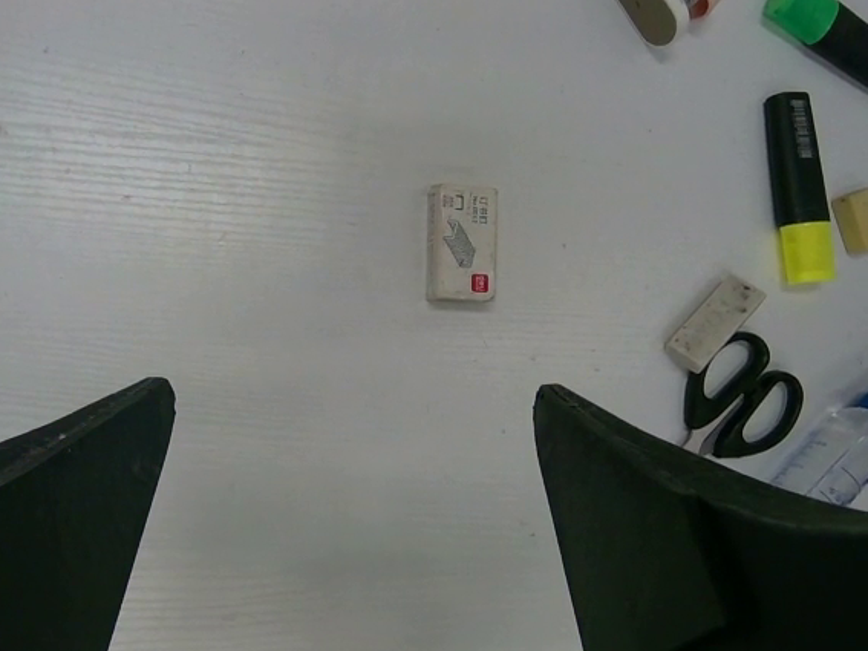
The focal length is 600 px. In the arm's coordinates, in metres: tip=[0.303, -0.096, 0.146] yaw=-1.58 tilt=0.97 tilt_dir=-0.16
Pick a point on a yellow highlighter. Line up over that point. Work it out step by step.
Yellow highlighter: pixel (795, 184)
Spot straight below the gripper: (299, 382)
Gap right in the picture ≈ 0.261 m
Gap up in the picture ≈ 0.104 m
Picture right, in the arm's axes = (cos(yaw), sin(yaw)) = (cos(-1.58), sin(-1.58)) = (-0.009, -1.000)
Picture up, in the arm's axes = (-sin(yaw), cos(yaw)) = (1.000, -0.009)
Move = gap right × picture right + gap up × picture up = 0.261 × (-0.009, -1.000) + 0.104 × (1.000, -0.009) = (0.102, -0.262) m
Target = tip + move = (0.303, -0.096) + (0.102, -0.262) = (0.405, -0.358) m
Length of the move = √(0.102² + (-0.262)²) = 0.281 m
Lined up to begin with (within 0.02 m)? 0.281 ≥ 0.02, so no
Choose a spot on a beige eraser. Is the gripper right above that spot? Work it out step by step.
Beige eraser: pixel (717, 322)
Spot straight below the gripper: (299, 382)
Gap right in the picture ≈ 0.210 m
Gap up in the picture ≈ 0.030 m
Picture right, in the arm's axes = (cos(yaw), sin(yaw)) = (cos(-1.58), sin(-1.58)) = (-0.009, -1.000)
Picture up, in the arm's axes = (-sin(yaw), cos(yaw)) = (1.000, -0.009)
Move = gap right × picture right + gap up × picture up = 0.210 × (-0.009, -1.000) + 0.030 × (1.000, -0.009) = (0.028, -0.210) m
Target = tip + move = (0.303, -0.096) + (0.028, -0.210) = (0.331, -0.306) m
Length of the move = √(0.028² + (-0.210)²) = 0.212 m
Lined up (within 0.02 m)? 0.212 ≥ 0.02, so no
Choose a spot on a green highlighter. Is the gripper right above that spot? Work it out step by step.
Green highlighter: pixel (818, 20)
Spot straight below the gripper: (299, 382)
Gap right in the picture ≈ 0.274 m
Gap up in the picture ≈ 0.194 m
Picture right, in the arm's axes = (cos(yaw), sin(yaw)) = (cos(-1.58), sin(-1.58)) = (-0.009, -1.000)
Picture up, in the arm's axes = (-sin(yaw), cos(yaw)) = (1.000, -0.009)
Move = gap right × picture right + gap up × picture up = 0.274 × (-0.009, -1.000) + 0.194 × (1.000, -0.009) = (0.192, -0.276) m
Target = tip + move = (0.303, -0.096) + (0.192, -0.276) = (0.495, -0.372) m
Length of the move = √(0.192² + (-0.276)²) = 0.336 m
Lined up (within 0.02 m)? 0.336 ≥ 0.02, so no
